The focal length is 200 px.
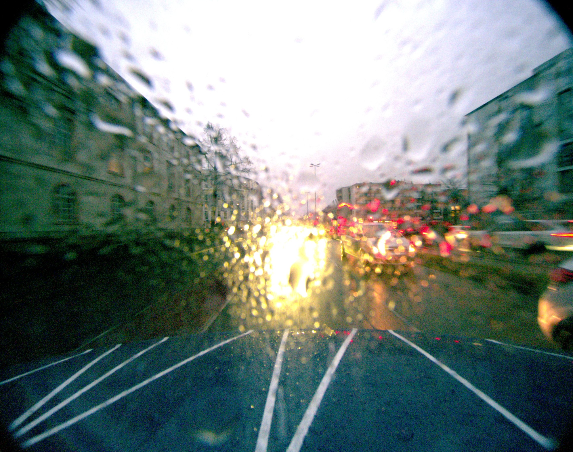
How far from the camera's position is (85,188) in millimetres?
12850

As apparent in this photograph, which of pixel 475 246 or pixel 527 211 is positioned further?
pixel 527 211

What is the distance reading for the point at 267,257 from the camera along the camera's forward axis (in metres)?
10.7

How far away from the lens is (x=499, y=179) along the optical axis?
88.6 ft

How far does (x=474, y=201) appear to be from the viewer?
30.4m

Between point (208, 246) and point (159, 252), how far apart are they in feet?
13.8

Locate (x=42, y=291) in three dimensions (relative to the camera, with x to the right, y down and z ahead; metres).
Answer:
(-6.58, 1.70, 5.41)

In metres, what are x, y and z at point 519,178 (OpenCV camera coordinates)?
(28.57, -6.13, 24.84)

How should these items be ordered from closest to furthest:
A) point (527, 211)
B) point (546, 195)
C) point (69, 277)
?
1. point (69, 277)
2. point (546, 195)
3. point (527, 211)

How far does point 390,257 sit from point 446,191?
3743 cm

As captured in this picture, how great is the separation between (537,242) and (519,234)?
800 millimetres

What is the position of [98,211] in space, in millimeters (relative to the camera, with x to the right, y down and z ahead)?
(-12872, -1111, 13718)

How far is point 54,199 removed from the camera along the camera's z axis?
11.2 metres

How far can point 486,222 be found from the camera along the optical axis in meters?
28.7

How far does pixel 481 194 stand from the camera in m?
29.4

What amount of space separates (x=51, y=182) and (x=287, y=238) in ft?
53.1

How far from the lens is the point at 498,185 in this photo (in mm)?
22488

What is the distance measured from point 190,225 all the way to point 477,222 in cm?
3778

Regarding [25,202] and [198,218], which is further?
[198,218]

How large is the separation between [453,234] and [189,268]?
19.1m

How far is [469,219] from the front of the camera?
31281mm

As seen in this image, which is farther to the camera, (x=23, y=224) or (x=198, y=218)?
(x=198, y=218)

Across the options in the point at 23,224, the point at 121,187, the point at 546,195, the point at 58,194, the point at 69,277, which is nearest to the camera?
the point at 69,277
